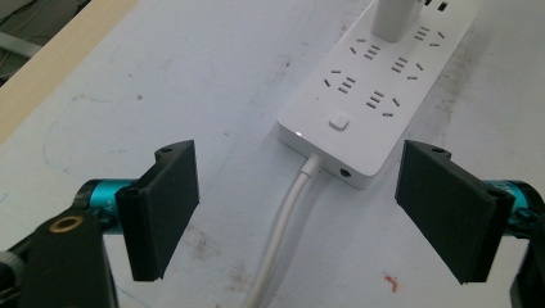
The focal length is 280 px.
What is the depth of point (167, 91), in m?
0.275
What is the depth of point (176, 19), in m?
0.316
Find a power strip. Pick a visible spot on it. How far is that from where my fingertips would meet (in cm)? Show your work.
Where the fingertips would meet: pixel (296, 172), depth ≈ 11.4 cm
Power strip: pixel (345, 118), depth ≈ 21.1 cm
Ahead = object depth - fingertip depth = 21.1 - 11.4 = 9.7 cm
Right of the fingertips ≈ 4.5 cm
Down from the fingertips ≈ -3.4 cm
Distance = sqrt(ahead^2 + right^2 + down^2) = sqrt(9.7^2 + 4.5^2 + (-3.4)^2) = 11.2 cm
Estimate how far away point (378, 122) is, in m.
0.210
